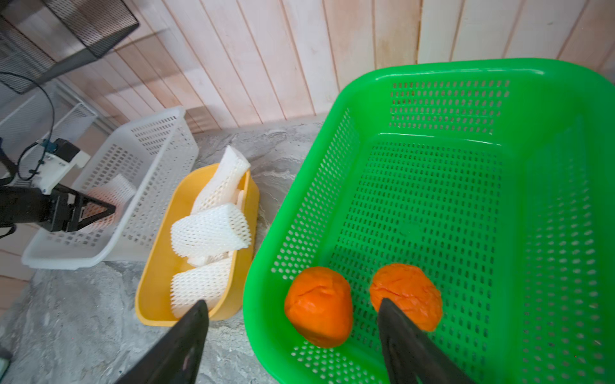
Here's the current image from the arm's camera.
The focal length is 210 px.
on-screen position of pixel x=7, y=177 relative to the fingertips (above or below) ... above
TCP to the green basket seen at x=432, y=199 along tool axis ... 19.1 centimetres
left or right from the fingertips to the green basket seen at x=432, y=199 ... right
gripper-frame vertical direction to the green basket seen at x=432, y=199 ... down
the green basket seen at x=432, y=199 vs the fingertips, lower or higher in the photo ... higher
